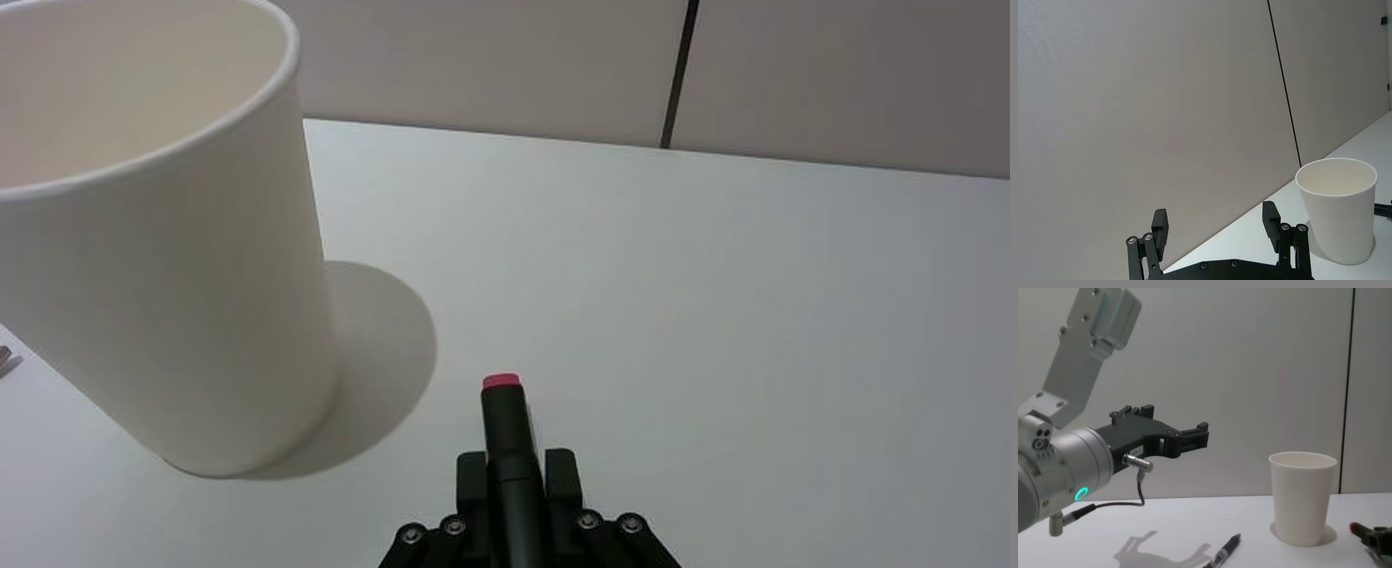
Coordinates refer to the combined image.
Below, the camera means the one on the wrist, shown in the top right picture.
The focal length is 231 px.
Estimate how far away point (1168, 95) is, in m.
0.337
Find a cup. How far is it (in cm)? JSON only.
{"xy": [1339, 210], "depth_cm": 24.7}
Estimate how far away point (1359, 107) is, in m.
0.612
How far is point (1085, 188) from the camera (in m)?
0.293
